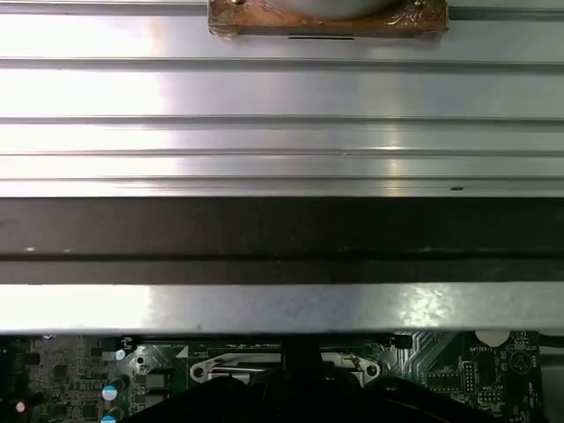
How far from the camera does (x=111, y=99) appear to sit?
0.23 metres

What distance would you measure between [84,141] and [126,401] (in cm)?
15.9

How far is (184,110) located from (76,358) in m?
0.16

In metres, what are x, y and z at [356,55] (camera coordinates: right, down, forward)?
(0.051, -0.106, 0.231)

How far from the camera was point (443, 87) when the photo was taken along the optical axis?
231 mm

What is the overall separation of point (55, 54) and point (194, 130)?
10.4 cm

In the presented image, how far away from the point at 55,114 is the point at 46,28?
57 millimetres

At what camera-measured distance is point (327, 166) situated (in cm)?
22.8

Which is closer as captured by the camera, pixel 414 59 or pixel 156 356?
pixel 156 356

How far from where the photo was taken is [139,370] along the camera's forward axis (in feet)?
0.62

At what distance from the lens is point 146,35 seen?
0.748 feet

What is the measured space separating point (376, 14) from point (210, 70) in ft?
0.37

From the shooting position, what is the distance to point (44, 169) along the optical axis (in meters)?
0.23

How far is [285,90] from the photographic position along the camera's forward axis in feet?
0.75

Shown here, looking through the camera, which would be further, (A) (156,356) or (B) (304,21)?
(B) (304,21)

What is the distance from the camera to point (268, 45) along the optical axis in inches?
9.05

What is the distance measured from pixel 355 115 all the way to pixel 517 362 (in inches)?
6.84

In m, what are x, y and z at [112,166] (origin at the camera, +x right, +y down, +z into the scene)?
(-0.109, -0.032, 0.226)

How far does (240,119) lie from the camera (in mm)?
227

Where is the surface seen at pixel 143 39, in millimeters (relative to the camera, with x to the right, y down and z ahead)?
(-90, -116, 228)
